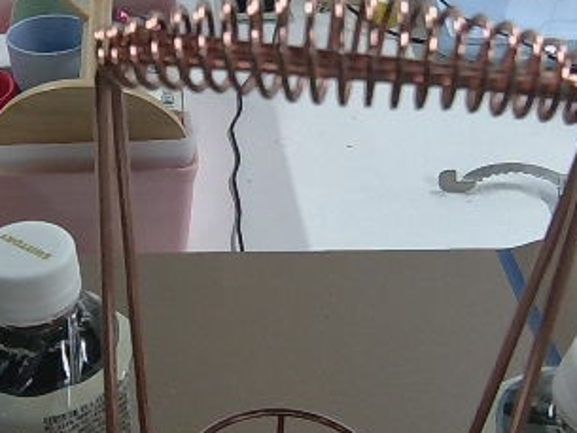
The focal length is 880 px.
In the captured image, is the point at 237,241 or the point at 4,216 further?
the point at 237,241

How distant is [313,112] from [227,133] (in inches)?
3.97

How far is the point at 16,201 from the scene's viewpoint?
2.152 feet

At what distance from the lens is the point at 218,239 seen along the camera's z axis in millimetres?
765

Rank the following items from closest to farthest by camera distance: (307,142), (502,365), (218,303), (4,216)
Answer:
1. (502,365)
2. (218,303)
3. (4,216)
4. (307,142)

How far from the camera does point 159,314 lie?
543 millimetres

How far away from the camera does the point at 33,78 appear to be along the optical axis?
0.74 metres

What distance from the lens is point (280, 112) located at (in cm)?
93.5

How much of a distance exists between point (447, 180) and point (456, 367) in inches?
13.45

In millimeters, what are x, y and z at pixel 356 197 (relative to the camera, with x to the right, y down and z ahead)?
(63, -18, 824)

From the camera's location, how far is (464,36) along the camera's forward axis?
0.15 m

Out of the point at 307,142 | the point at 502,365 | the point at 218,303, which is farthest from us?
the point at 307,142

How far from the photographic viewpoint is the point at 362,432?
0.48m

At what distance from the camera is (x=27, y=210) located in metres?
0.67

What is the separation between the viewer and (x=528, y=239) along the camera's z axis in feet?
2.60

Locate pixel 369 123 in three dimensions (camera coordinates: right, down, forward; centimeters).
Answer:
(8.4, -9.7, 92.5)

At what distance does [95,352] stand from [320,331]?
0.917ft

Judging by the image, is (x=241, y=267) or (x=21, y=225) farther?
(x=241, y=267)

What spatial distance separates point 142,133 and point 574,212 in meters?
0.51

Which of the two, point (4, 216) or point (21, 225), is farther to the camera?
point (4, 216)

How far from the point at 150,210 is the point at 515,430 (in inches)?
19.97

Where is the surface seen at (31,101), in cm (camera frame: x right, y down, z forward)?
(-18.4, -8.3, 61.7)

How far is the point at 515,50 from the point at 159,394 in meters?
0.38
